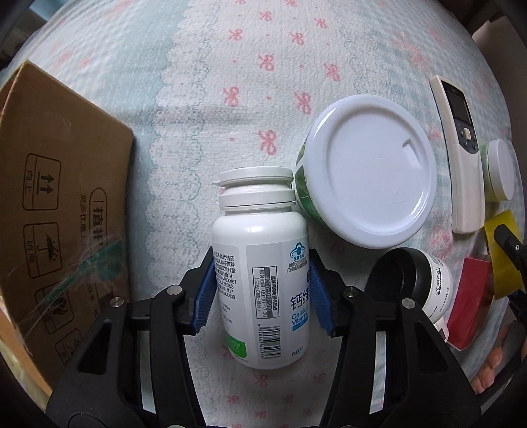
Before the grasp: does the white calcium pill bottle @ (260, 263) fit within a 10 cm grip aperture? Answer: yes
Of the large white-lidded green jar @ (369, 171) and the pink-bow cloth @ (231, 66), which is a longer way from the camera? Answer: the pink-bow cloth
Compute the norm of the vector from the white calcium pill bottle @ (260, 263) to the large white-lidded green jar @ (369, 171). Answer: 5.9 cm
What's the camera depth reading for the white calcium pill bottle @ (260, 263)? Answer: 8.2 cm
